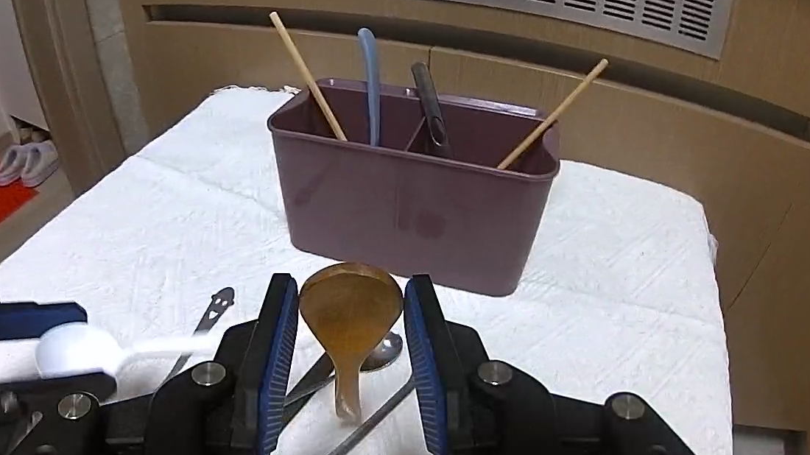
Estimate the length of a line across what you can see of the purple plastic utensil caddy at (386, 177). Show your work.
Real size ≈ 17.6 cm
Edges: (275, 155), (543, 208)
Apparent size = √((543 − 275)² + (208 − 155)²) = 273 px
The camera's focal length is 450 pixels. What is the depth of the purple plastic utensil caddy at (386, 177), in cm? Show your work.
Depth = focal length × real size / apparent size = 450 × 17.6 / 273 = 29.0 cm
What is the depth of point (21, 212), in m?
1.19
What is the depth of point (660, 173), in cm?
38.6
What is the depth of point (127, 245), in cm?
35.5
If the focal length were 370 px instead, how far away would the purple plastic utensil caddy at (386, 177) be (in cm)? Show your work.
Depth = focal length × real size / apparent size = 370 × 17.6 / 273 = 23.9 cm
